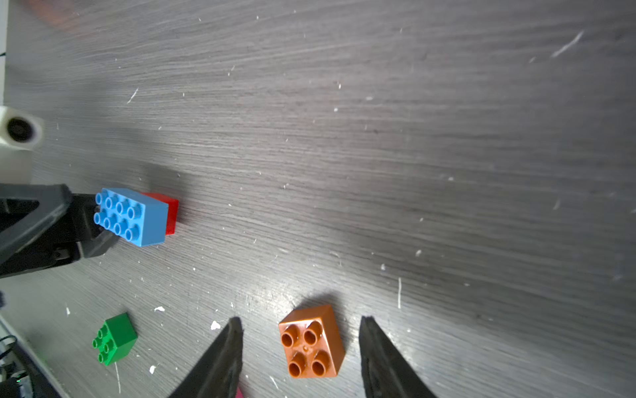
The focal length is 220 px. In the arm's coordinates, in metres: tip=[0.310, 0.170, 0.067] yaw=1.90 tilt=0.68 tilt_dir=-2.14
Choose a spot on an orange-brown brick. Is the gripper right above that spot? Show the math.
Orange-brown brick: pixel (312, 341)
Spot straight below the gripper: (345, 289)
Error right in the image ≈ -0.014 m
Error up in the image ≈ -0.026 m
Image right, in the arm's axes = (cos(yaw), sin(yaw)) = (cos(1.90), sin(1.90)) = (-0.323, 0.946)
Image up, in the arm's axes = (-sin(yaw), cos(yaw)) = (-0.946, -0.323)
Move = error right × image right + error up × image up = -0.014 × (-0.323, 0.946) + (-0.026) × (-0.946, -0.323) = (0.029, -0.005) m
New position = tip + move = (0.310, 0.170) + (0.029, -0.005) = (0.339, 0.165) m
Length of the move = √(0.029² + (-0.005)²) = 0.029 m
Lined up (within 0.02 m)? 0.029 ≥ 0.02, so no
